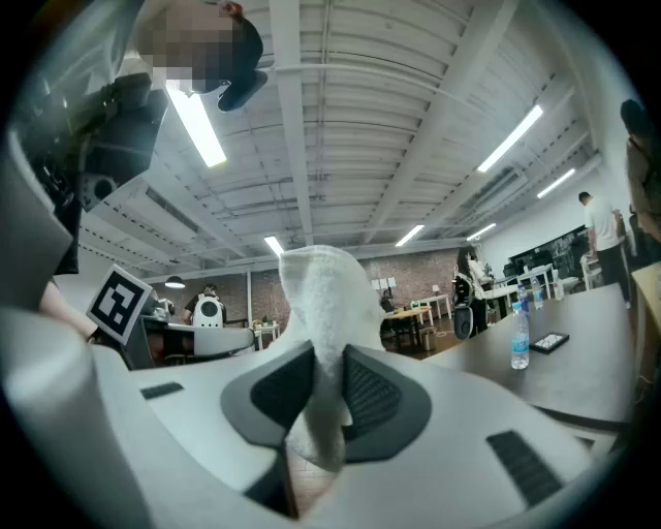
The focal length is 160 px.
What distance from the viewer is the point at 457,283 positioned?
1.73 meters

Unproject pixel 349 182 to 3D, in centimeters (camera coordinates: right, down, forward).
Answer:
(30.1, -132.2, 238.3)

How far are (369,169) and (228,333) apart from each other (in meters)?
2.61

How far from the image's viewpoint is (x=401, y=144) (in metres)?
1.72

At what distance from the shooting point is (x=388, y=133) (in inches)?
61.55

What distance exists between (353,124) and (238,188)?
6.129 ft

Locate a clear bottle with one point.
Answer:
[520, 339]

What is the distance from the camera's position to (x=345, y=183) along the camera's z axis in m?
2.39

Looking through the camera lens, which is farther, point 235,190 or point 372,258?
point 372,258

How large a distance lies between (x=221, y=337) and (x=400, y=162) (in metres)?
2.75

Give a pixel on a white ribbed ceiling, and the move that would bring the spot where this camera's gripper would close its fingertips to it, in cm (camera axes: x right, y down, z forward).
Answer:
[340,125], offset (11.0, -161.9, 132.9)

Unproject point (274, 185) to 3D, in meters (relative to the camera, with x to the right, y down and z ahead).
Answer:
(-0.885, -1.199, 2.192)

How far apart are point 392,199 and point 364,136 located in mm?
1235

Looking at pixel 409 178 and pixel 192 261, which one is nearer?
pixel 409 178

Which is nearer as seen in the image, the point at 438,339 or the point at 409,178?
the point at 409,178

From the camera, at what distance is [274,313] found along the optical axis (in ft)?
13.35

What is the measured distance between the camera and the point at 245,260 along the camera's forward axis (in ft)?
13.18

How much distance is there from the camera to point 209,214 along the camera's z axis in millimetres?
2367

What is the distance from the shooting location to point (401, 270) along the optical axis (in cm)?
463.5
